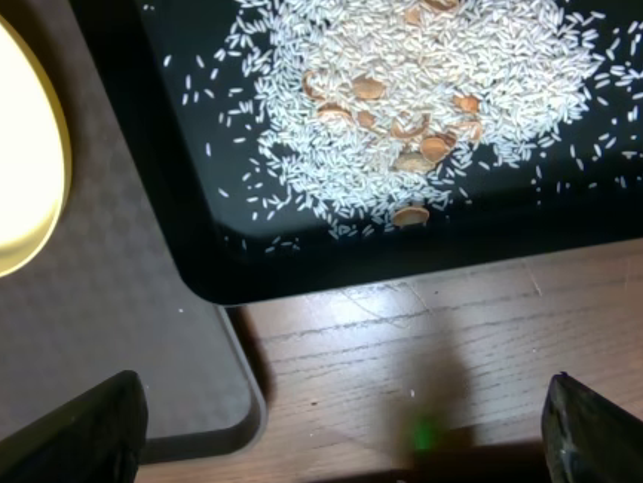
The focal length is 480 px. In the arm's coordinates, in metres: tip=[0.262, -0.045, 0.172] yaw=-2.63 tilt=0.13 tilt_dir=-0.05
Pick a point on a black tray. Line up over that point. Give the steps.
Black tray: pixel (140, 24)
Going straight down, the gripper lands at: (376, 185)
Gap right in the image ≈ -0.124 m
Gap up in the image ≈ 0.082 m
Image right, in the arm's axes = (cos(yaw), sin(yaw)) = (cos(-2.63), sin(-2.63)) = (-0.872, -0.490)
Image up, in the arm's axes = (-sin(yaw), cos(yaw)) = (0.490, -0.872)
Move = gap right × image right + gap up × image up = -0.124 × (-0.872, -0.490) + 0.082 × (0.490, -0.872) = (0.148, -0.011) m
Goal = tip + move = (0.262, -0.045) + (0.148, -0.011) = (0.410, -0.056) m
Distance to move = √(0.148² + (-0.011)²) = 0.148 m
Lined up before the move (within 0.02 m)? 0.148 ≥ 0.02, so no
